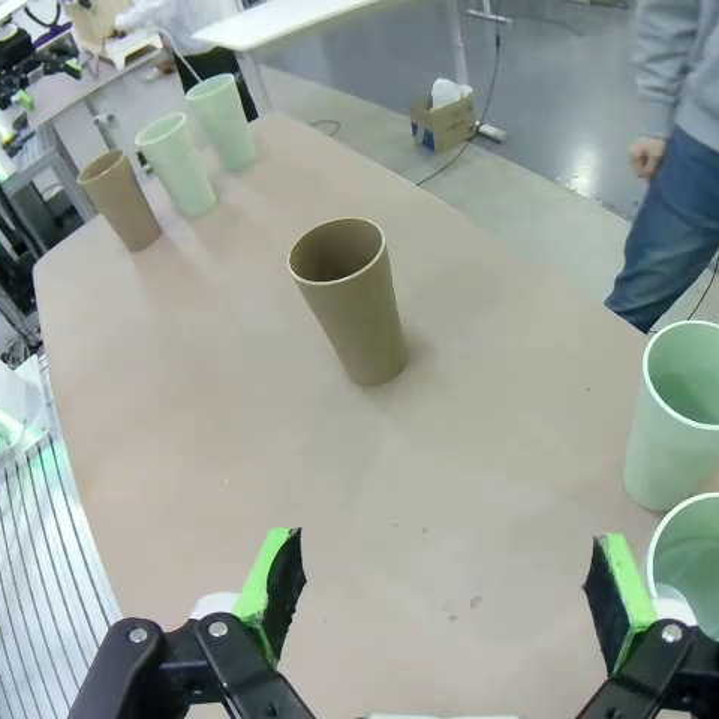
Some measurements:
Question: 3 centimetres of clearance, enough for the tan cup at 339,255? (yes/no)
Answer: No

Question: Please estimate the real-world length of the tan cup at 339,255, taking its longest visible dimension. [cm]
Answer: 16.6 centimetres

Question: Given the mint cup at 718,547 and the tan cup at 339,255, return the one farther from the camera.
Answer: The tan cup

